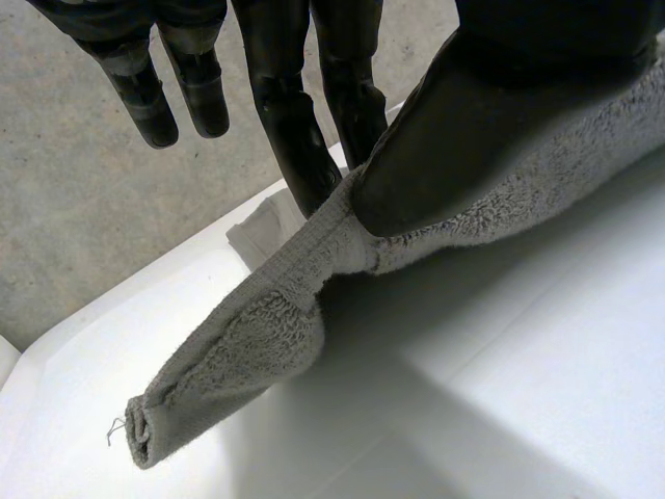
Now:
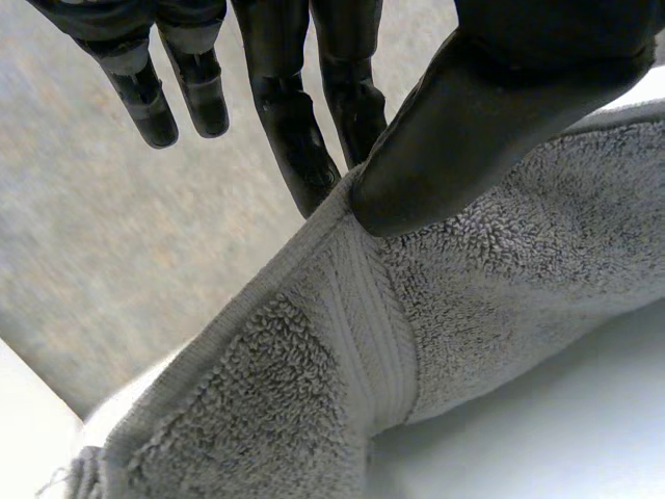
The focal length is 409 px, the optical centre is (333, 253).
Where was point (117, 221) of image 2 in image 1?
[50, 110]
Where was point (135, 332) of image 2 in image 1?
[82, 249]
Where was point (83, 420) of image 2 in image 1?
[22, 352]
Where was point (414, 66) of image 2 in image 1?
out of view
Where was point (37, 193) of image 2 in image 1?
out of view
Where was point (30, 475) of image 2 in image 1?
out of view
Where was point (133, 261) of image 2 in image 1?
[74, 162]
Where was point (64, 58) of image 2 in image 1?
out of view
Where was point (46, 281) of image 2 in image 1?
out of view
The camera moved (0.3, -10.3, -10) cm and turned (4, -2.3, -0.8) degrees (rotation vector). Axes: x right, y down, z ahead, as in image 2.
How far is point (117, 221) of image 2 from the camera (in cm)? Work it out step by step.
Match in image 1: (50, 110)
Lens distortion: small
Without the rotation = (50, 110) rotated by (-4, 2.3, 0.8) degrees = (81, 141)
Disparity in y = 141 − 221 = -80 px
Pixels from centre = 141 − 253 = -112 px
Depth = (focal length × move down − pixels from centre × move ahead) ÷ disparity = (409 × (-10.3) − (-112) × (-10)) ÷ (-80) = (-4212.7 − 1120) ÷ (-80) = -5332.7 ÷ (-80) = 66.7 cm
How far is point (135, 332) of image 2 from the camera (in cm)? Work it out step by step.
Match in image 1: (82, 249)
Lens distortion: small
Without the rotation = (82, 249) rotated by (-4, 2.3, 0.8) degrees = (104, 274)
Disparity in y = 274 − 332 = -58 px
Pixels from centre = 274 − 253 = 21 px
Depth = (focal length × move down − pixels from centre × move ahead) ÷ disparity = (409 × (-10.3) − 21 × (-10)) ÷ (-58) = (-4212.7 − (-210)) ÷ (-58) = -4002.7 ÷ (-58) = 69.0 cm
